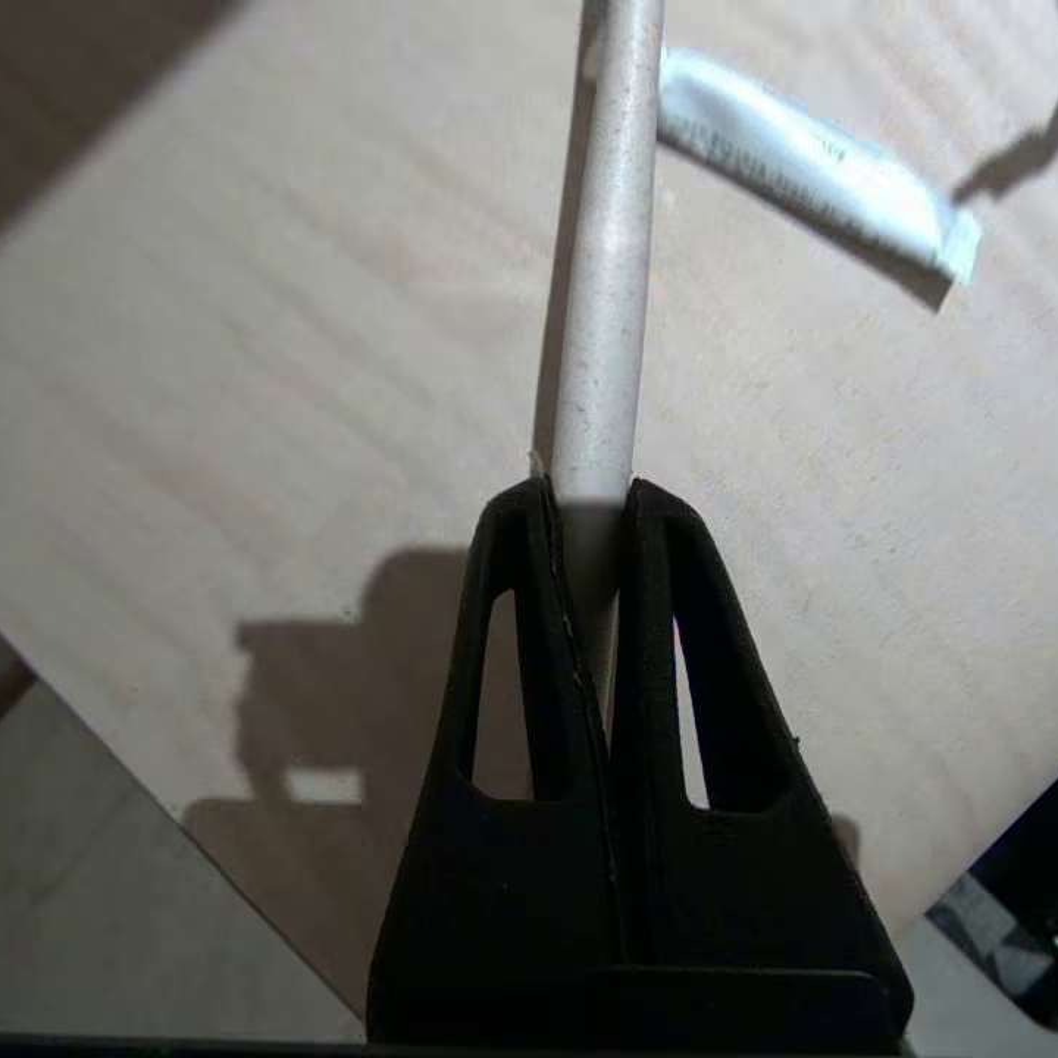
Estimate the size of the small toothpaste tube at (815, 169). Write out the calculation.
Physical size ≈ 6.1 cm
Opposite edges: (660, 84), (973, 256)
Size in pixels = √((973 − 660)² + (256 − 84)²) = 357 px
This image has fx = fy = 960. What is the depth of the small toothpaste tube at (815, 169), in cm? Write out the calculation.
Distance = focal length × physical size ÷ size in pixels = 960 × 6.1 ÷ 357 = 16.4 cm
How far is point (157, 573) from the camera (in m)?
0.164
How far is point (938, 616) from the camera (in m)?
0.163
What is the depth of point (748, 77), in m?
0.167
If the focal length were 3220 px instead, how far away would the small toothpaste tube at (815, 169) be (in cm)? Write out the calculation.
Distance = focal length × physical size ÷ size in pixels = 3220 × 6.1 ÷ 357 = 55.0 cm
